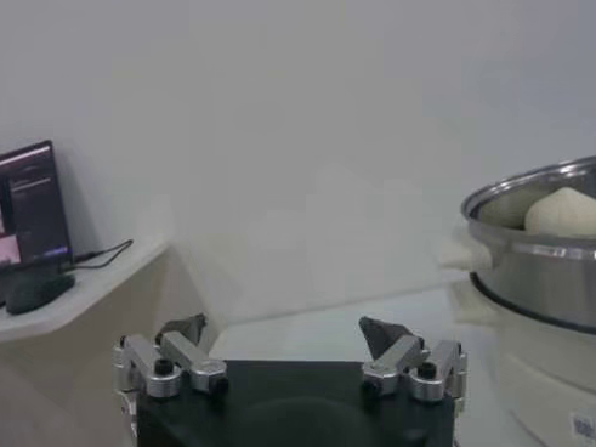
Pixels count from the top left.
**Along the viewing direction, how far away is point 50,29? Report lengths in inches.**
About 29.3 inches

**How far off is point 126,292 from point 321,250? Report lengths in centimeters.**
About 43.1 centimeters

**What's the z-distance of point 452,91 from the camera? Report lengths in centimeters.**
About 68.9 centimeters

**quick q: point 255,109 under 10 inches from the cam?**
No

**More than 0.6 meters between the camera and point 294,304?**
Yes

